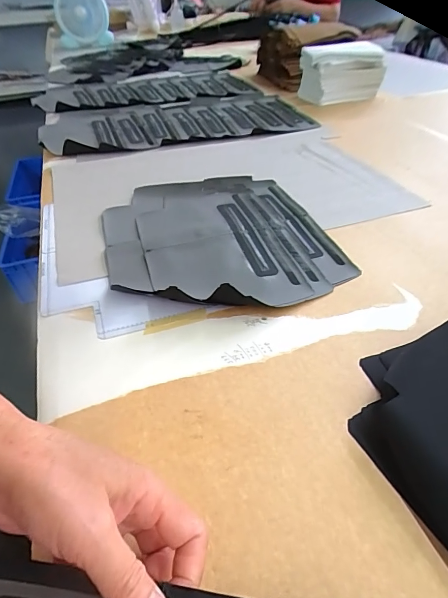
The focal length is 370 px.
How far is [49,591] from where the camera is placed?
0.198m

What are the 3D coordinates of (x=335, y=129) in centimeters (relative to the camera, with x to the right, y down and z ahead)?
(24.1, -36.5, 80.7)

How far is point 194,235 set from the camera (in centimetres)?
50.2

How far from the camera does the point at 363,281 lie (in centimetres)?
44.3

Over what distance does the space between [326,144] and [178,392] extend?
631 mm

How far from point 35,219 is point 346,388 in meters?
1.608

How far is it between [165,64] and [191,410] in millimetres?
1305

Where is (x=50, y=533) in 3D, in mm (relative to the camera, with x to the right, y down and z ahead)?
(-81, 109, 174)

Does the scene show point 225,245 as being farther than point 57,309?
Yes

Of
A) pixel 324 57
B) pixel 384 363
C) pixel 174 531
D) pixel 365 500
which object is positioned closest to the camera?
pixel 174 531

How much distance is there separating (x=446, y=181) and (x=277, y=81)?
66.3cm

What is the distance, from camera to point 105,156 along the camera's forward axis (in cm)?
72.1

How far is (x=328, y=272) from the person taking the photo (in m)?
0.450

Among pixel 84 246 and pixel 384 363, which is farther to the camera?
pixel 84 246

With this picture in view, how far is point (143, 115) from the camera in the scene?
3.048ft

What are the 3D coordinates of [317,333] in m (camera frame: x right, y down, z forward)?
(0.096, 0.035, 0.385)

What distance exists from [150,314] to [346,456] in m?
0.233

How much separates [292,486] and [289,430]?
0.043 metres

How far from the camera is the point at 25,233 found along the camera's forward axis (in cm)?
151.4

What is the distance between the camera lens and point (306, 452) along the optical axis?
11.39 inches

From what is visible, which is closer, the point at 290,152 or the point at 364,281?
the point at 364,281

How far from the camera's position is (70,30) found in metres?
1.671

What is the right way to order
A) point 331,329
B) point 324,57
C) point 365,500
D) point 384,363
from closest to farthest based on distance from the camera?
point 365,500
point 384,363
point 331,329
point 324,57
